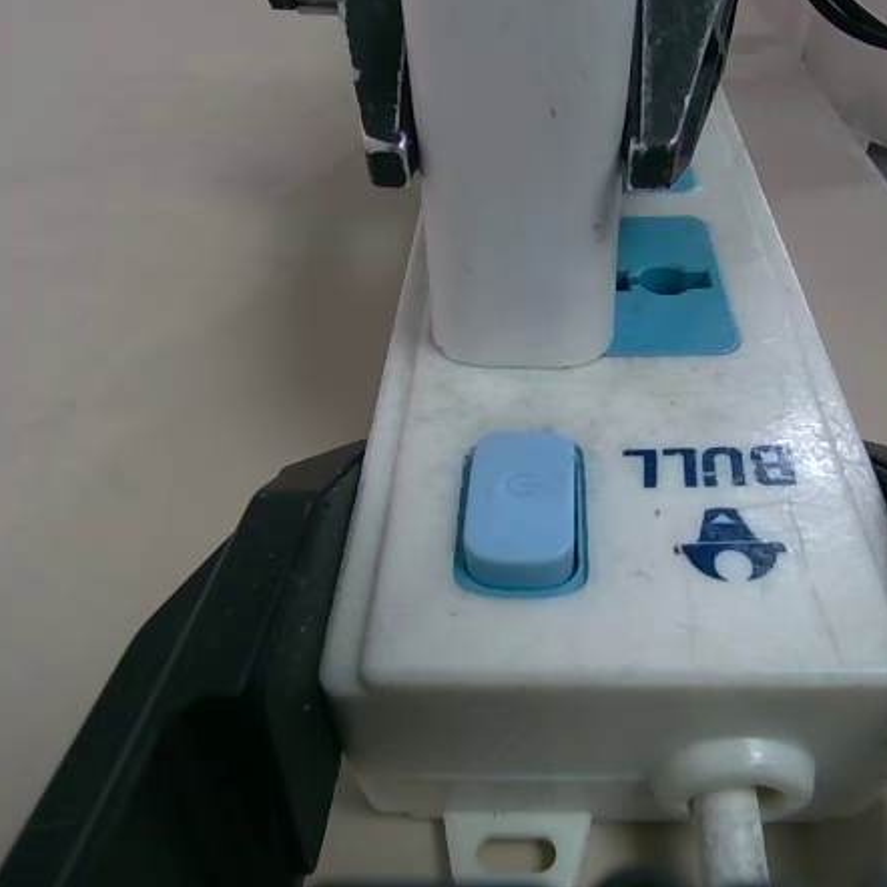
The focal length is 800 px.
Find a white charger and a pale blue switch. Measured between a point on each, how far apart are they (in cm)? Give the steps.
White charger: pixel (522, 149), depth ≈ 7.4 cm
Pale blue switch: pixel (522, 512), depth ≈ 7.8 cm
Difference in the image plane ≈ 3.5 cm
Depth difference = 7.8 − 7.4 = 0.4 cm
Straight-line distance = √(difference in the image plane² + depth difference²) = √(3.5² + 0.4²) = 3.5 cm
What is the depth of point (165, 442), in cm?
12.8
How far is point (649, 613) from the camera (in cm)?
7.4
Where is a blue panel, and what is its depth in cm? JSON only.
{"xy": [671, 287], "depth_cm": 11.5}
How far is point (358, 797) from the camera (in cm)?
8.9
